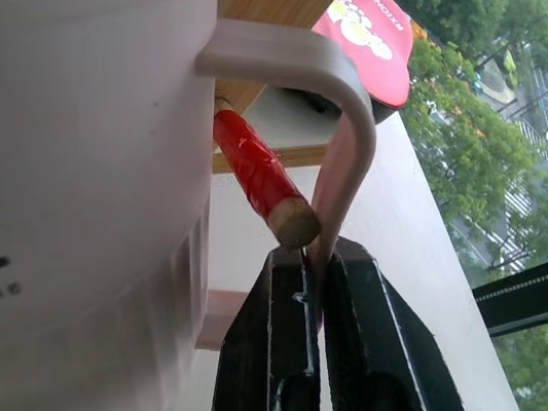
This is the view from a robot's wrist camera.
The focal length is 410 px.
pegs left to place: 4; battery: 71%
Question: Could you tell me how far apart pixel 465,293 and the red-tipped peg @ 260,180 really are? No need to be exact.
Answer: roughly 437 millimeters

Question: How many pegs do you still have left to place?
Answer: There are 4 pegs left to place.

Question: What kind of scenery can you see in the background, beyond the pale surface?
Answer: There are leafy trees and what looks like a street below.

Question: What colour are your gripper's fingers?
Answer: Your gripper's fingers are black.

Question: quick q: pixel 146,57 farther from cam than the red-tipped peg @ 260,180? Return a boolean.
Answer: false

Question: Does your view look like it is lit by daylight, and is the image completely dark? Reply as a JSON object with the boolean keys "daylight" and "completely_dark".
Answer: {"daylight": true, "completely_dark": false}

